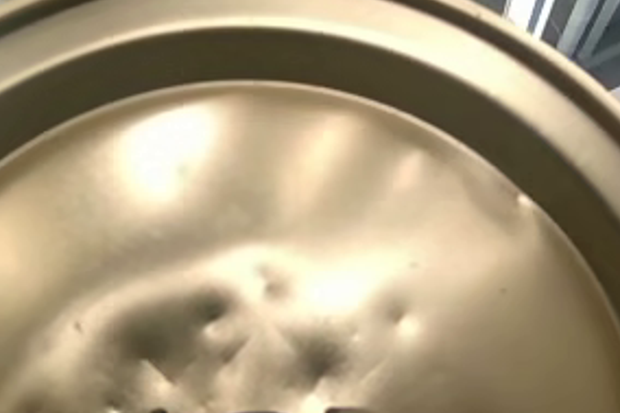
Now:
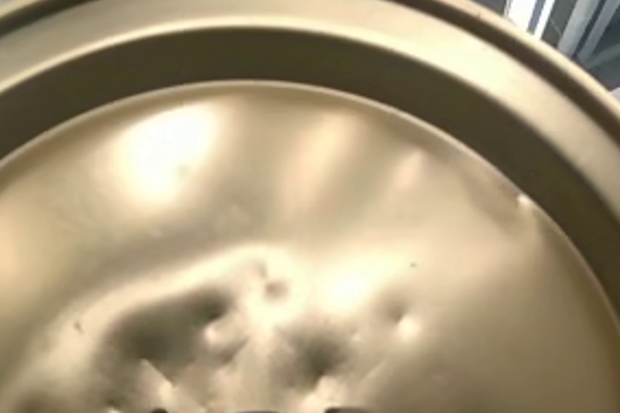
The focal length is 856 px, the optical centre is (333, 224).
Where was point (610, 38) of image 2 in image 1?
[610, 37]
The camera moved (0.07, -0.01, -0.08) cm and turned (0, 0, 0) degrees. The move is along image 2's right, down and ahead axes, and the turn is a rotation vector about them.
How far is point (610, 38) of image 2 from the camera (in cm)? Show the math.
In image 1: (610, 37)
Lens distortion: small
With the camera's turn undone = (610, 37) rotated by (0, 0, 0) degrees = (610, 37)
Disparity in y = 37 − 38 = -1 px, too small to triangulate
Depth by eye ≈ 467.0 cm
